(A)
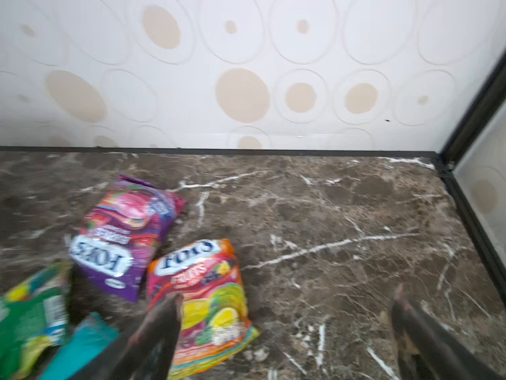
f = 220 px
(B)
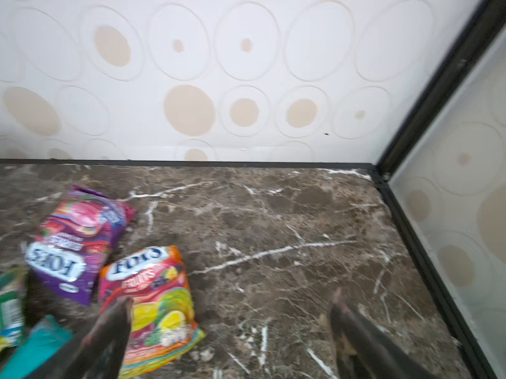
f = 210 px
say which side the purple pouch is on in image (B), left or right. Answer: left
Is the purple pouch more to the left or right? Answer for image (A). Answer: left
